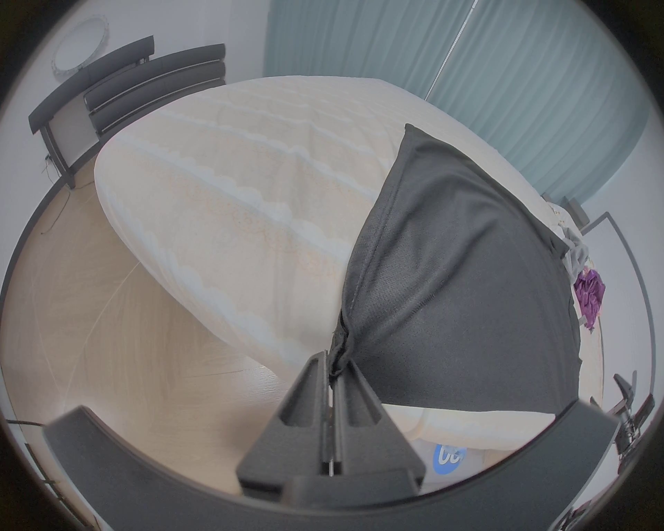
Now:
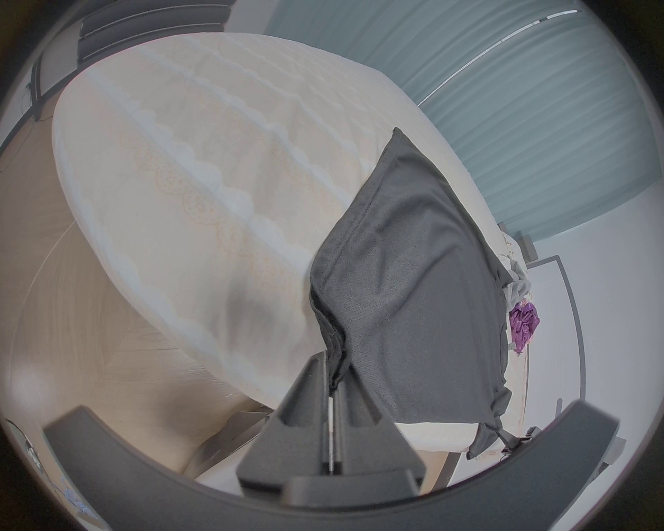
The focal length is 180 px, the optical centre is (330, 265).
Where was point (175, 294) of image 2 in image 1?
[233, 291]
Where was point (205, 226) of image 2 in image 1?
[254, 234]
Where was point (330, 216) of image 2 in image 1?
[361, 211]
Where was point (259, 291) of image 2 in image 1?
[307, 280]
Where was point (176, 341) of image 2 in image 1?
[236, 335]
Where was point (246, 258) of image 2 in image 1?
[292, 254]
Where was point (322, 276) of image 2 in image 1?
[364, 262]
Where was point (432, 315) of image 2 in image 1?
[487, 291]
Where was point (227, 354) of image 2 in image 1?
[282, 341]
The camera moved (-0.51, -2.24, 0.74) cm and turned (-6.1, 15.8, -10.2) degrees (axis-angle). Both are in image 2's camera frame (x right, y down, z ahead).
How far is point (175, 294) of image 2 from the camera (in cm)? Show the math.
In image 1: (233, 291)
Lens distortion: too large to triangulate
Estimated depth ~ 7.7 cm
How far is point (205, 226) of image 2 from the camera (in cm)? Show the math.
In image 1: (254, 234)
Lens distortion: too large to triangulate
Estimated depth ~ 8.9 cm
